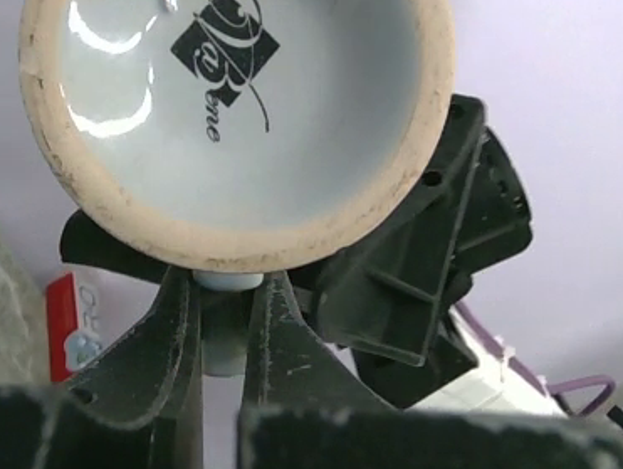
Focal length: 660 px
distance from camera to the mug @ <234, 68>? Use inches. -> I'd say 4.1 in.
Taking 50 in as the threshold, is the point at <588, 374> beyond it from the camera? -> No.
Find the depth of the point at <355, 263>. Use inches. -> That's 9.2 in.
